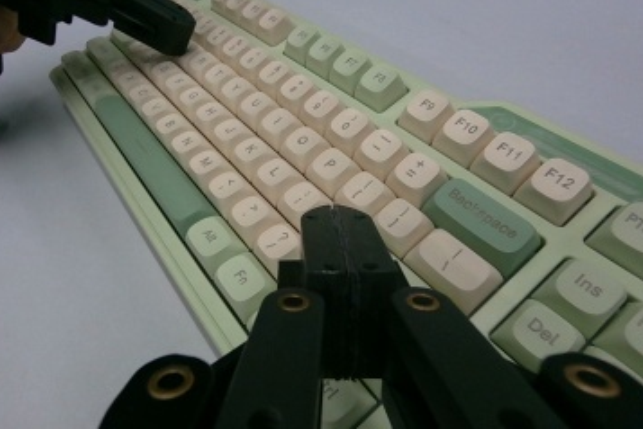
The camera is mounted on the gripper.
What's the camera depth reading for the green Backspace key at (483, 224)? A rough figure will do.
Around 5 inches.
